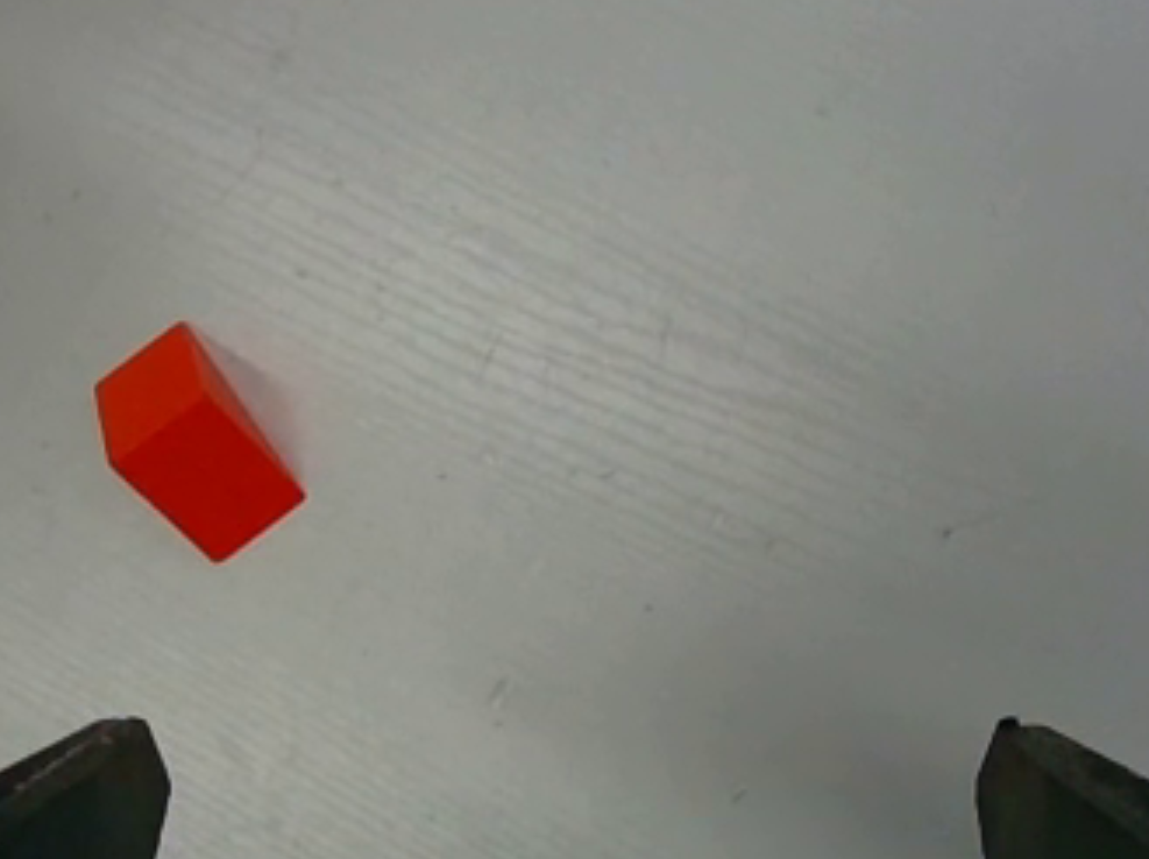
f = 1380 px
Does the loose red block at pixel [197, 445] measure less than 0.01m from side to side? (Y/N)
N.
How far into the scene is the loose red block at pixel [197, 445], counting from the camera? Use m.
0.278m.
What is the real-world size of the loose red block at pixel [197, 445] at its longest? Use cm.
My estimate is 4.6cm.
